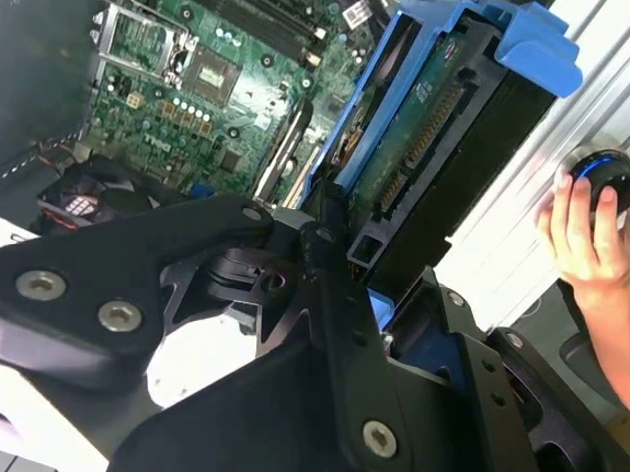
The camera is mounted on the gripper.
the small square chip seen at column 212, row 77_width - 4 centimetres.
